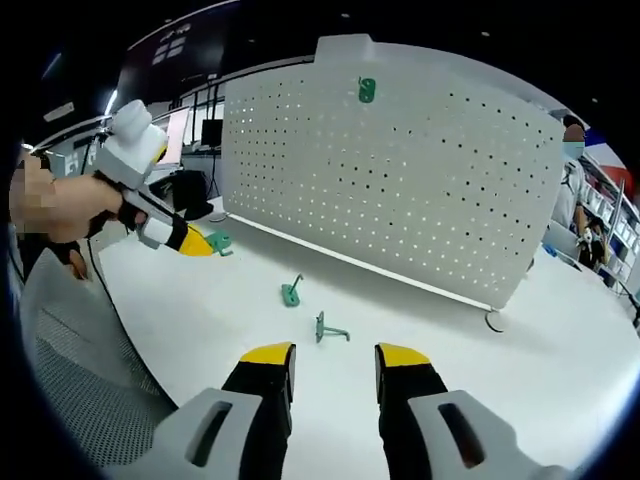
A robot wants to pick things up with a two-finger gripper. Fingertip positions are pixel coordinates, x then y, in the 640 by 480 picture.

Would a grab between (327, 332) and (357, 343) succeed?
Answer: No

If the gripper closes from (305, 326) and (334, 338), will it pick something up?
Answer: Yes

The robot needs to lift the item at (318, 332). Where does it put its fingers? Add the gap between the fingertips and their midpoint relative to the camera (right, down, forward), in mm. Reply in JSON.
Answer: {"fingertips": [[307, 330], [331, 331]], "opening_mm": 30, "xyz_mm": [-17, 110, 256]}

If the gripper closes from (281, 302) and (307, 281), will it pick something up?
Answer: Yes

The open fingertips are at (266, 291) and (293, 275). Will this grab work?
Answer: No

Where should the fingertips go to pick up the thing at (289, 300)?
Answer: [[280, 300], [305, 281]]

